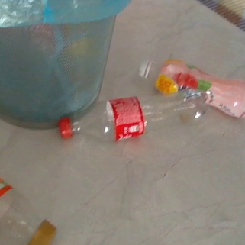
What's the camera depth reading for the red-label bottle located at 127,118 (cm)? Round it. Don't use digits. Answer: Forty-five centimetres
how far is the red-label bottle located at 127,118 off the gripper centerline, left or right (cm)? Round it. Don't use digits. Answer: Four centimetres to the right
